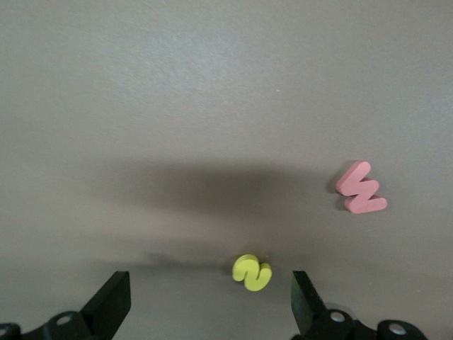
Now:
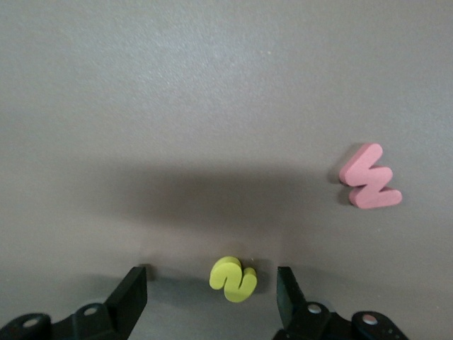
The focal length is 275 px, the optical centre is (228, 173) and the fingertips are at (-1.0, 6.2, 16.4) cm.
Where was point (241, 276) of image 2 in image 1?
[259, 270]
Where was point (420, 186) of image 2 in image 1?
[402, 194]
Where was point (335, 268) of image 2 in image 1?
[335, 262]
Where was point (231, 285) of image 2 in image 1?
[251, 277]
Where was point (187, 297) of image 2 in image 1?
[207, 283]
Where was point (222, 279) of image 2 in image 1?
[243, 273]
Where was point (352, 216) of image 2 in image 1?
[347, 219]
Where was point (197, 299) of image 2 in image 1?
[217, 285]
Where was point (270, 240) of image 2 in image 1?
[280, 238]
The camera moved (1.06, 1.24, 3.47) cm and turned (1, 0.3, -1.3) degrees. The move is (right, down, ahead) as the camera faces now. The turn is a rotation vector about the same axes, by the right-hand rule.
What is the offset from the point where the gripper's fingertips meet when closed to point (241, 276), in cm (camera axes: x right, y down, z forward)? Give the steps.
Match in image 1: (259, 270)
Lens distortion: small
Corrected for the turn = (259, 270) rotated by (-1, -0.3, 1.3) degrees = (255, 276)
Parallax in x = 255 - 241 = 14 px
Pixels from centre = 255 - 228 = 27 px
Depth = (focal length * move right - pixels from centre * move ahead) / parallax = (275 * 1.06 - 27 * 3.47) / 14 = (291.5 - 93.69) / 14 = 197.81 / 14 = 14.1 cm
Right of the camera = (x - centre x) * depth / focal length = (241 - 228) * 14.1 / 275 = 0.7 cm
Down from the camera = (y - centre y) * depth / focal length = (276 - 173) * 14.1 / 275 = 5.3 cm
From the fingertips = (right, down, depth) - fingertips = (0.7, 5.3, 14.1) - (-1.0, 6.2, 16.4) = (1.7, -0.9, -2.3) cm
Between the fingers? maybe
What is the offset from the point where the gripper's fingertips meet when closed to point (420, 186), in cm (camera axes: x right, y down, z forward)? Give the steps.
Match in image 1: (402, 194)
Lens distortion: small
Corrected for the turn = (402, 194) rotated by (-1, -0.3, 1.3) degrees = (400, 203)
Parallax in x = 400 - 420 = -20 px
Pixels from centre = 400 - 228 = 172 px
Depth = (focal length * move right - pixels from centre * move ahead) / parallax = (275 * 1.06 - 172 * 3.47) / (-20) = (291.5 - 596.84) / (-20) = -305.34 / (-20) = 15.3 cm
Right of the camera = (x - centre x) * depth / focal length = (420 - 228) * 15.3 / 275 = 10.7 cm
Down from the camera = (y - centre y) * depth / focal length = (186 - 173) * 15.3 / 275 = 0.7 cm
From the fingertips = (right, down, depth) - fingertips = (10.7, 0.7, 15.3) - (-1.0, 6.2, 16.4) = (11.7, -5.5, -1.1) cm
Between the fingers? no
